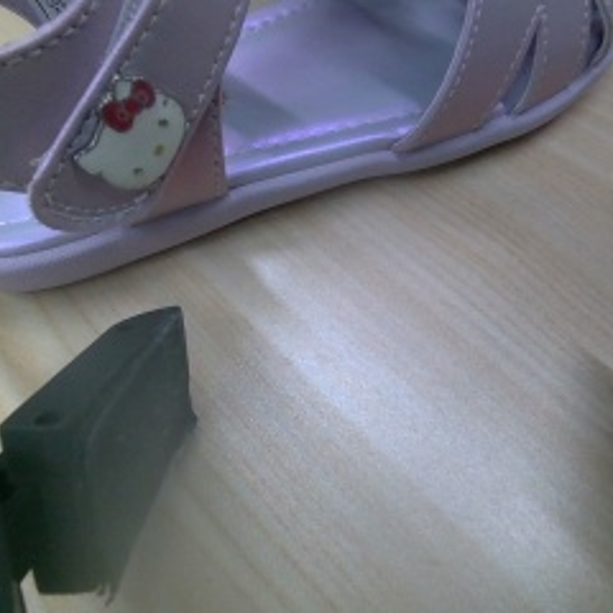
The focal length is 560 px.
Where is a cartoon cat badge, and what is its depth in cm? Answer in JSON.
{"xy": [128, 131], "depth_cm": 7.7}
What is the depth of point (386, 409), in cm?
10.3
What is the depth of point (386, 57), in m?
0.13
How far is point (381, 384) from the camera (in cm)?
10.6
